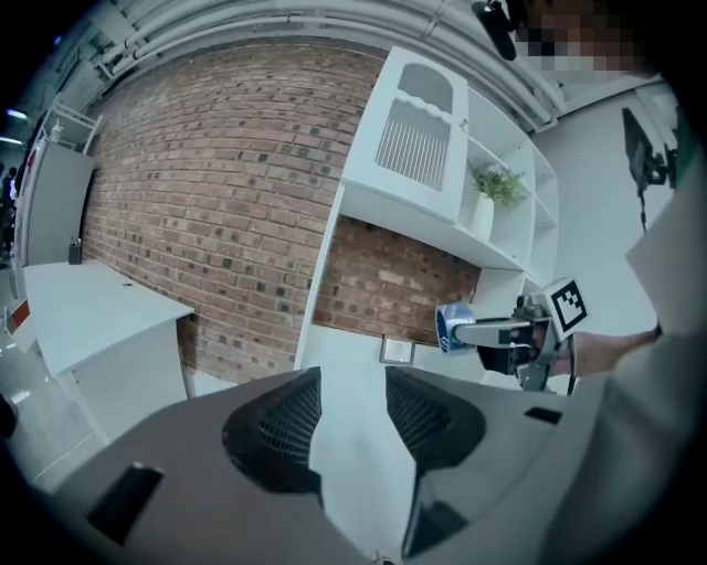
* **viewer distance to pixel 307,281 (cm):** 67.5
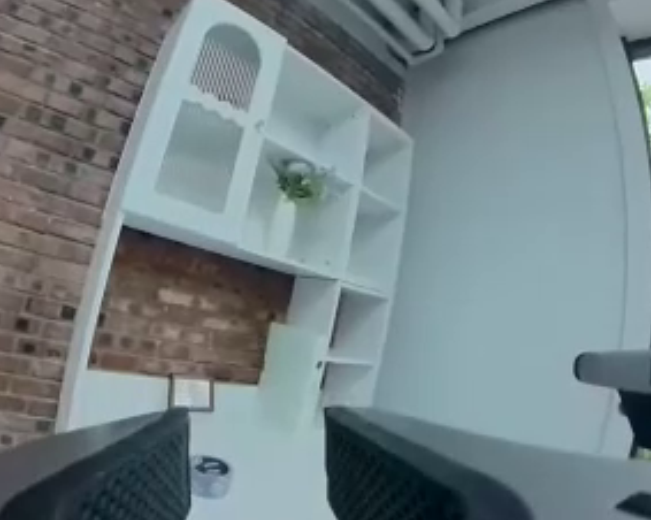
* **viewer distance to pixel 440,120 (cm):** 176.7
